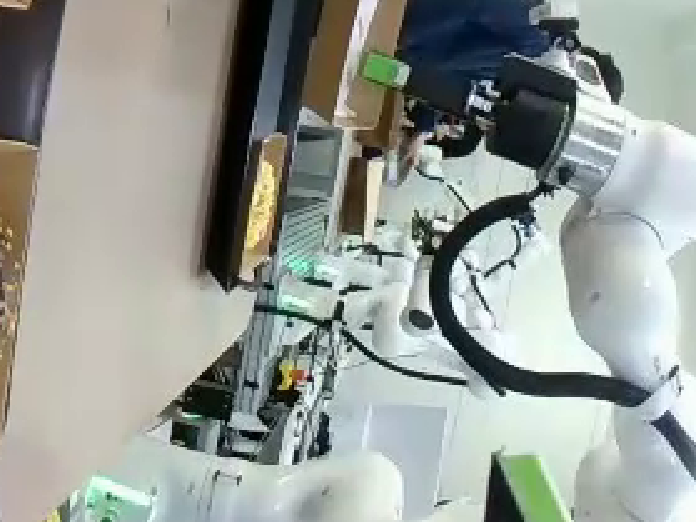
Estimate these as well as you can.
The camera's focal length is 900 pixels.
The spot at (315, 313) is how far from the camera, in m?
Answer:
roughly 2.754 meters
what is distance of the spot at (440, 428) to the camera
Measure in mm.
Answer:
roughly 2657 millimeters
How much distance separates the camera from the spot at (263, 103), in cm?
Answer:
roughly 101.0 centimeters
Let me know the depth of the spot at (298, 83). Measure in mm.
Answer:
roughly 1162 millimeters
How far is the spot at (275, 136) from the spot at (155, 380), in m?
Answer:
roughly 0.319 meters
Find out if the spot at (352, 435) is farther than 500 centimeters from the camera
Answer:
no
